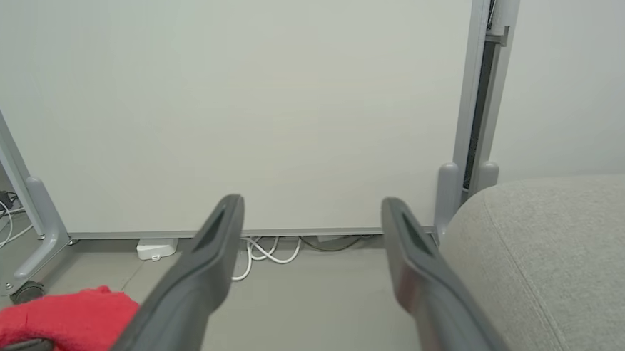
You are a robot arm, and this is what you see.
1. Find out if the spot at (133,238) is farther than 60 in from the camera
No
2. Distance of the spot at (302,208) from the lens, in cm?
I'd estimate 80.0 cm.
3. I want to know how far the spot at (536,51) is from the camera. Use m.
Depth: 0.607 m.
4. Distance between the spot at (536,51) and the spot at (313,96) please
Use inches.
Approximately 15.9 in.
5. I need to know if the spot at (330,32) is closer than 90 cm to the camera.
Yes
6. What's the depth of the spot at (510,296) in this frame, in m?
The spot at (510,296) sits about 0.303 m away.
